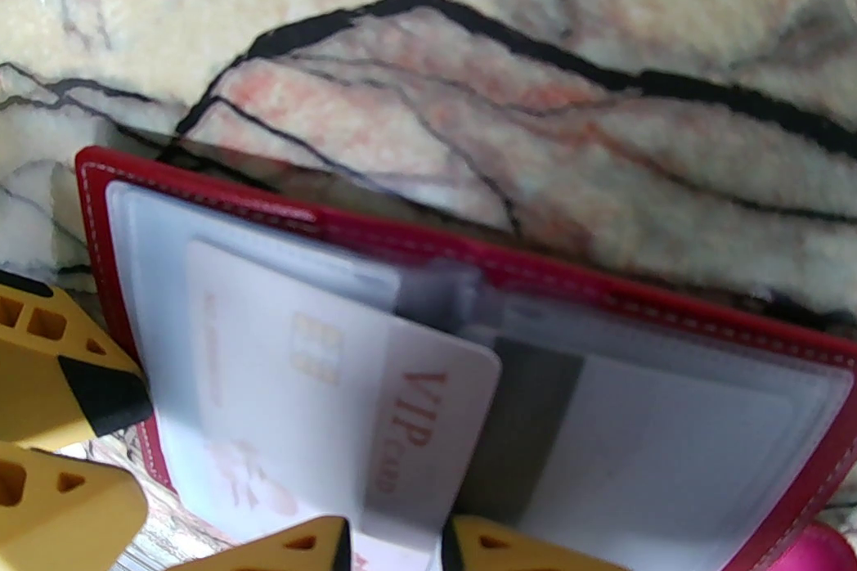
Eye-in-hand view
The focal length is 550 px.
Which direction, right or left, would a camera pan that heads away from the pale credit card at (271, 387)? Answer: Right
Which side of the pale credit card at (271, 387) would I tap, right or left as seen in the image, to move it closer to the dark card at (538, 420)? Answer: Left
